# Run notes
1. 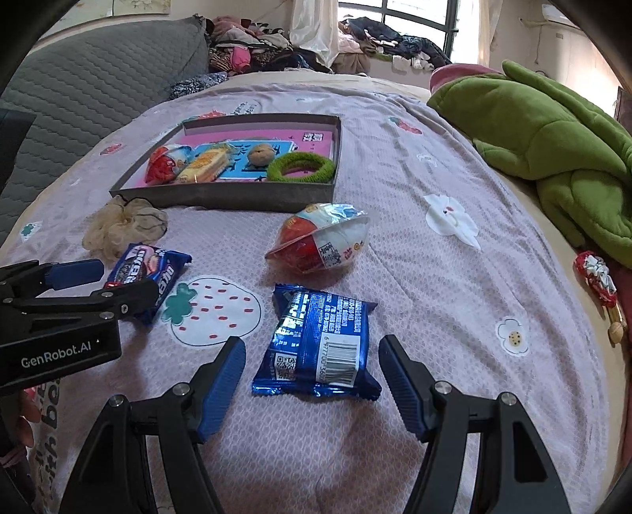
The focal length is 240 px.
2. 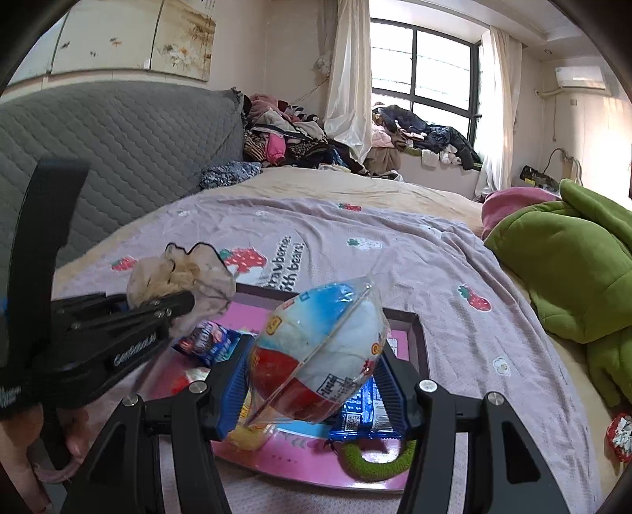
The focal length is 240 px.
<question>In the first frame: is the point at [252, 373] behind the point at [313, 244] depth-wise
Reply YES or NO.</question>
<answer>NO.</answer>
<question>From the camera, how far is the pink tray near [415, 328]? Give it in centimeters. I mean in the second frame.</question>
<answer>29.2 centimetres.</answer>
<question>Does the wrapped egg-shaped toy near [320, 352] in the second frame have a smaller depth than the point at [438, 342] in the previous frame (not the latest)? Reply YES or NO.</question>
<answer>YES.</answer>
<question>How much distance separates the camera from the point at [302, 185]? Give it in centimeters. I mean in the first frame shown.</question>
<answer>21.4 centimetres.</answer>
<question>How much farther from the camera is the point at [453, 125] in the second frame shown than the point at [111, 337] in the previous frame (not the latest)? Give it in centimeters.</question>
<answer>224.1 centimetres.</answer>
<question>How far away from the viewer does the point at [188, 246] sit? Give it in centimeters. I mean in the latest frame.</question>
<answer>47.0 centimetres.</answer>
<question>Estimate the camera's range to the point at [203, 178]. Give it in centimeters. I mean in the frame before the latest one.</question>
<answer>23.9 centimetres.</answer>
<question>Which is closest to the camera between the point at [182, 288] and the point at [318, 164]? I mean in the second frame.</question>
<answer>The point at [182, 288].</answer>
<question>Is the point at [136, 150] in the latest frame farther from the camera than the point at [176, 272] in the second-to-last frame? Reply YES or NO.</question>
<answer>YES.</answer>
